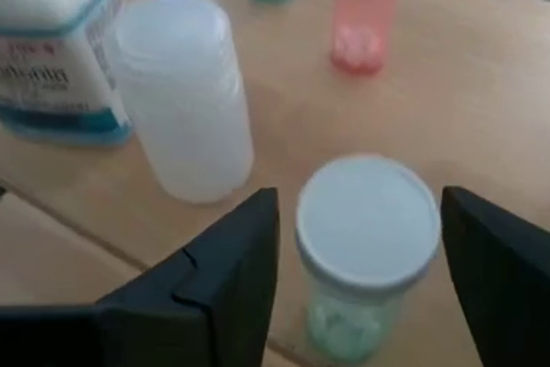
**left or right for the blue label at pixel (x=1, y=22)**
left

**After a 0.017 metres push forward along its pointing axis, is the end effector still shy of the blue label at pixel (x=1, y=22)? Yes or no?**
yes

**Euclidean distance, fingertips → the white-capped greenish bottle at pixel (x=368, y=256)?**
0.028 metres

